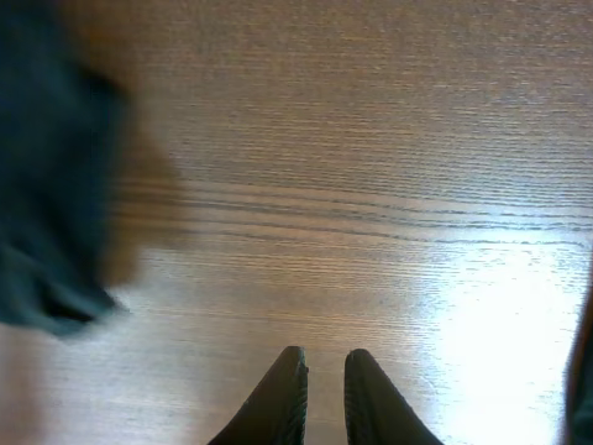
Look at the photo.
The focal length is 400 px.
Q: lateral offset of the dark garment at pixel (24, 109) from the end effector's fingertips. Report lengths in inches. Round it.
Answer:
7 in to the left
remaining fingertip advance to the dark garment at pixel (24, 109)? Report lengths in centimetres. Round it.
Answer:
17 cm
